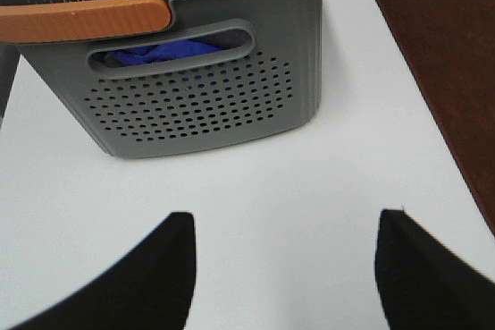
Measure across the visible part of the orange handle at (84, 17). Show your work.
True span ≈ 2.5 cm
Opposite edges: (83, 0), (86, 40)
Apparent span = √((86 - 83)² + (40 - 0)²) = 40 px
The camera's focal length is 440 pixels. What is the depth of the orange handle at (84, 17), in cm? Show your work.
Depth = focal length × true span / apparent span = 440 × 2.5 / 40 = 27.5 cm
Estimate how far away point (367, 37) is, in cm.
52.3
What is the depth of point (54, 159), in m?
0.45
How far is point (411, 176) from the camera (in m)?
0.41
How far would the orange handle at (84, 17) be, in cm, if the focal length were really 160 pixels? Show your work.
Depth = focal length × true span / apparent span = 160 × 2.5 / 40 = 10.0 cm
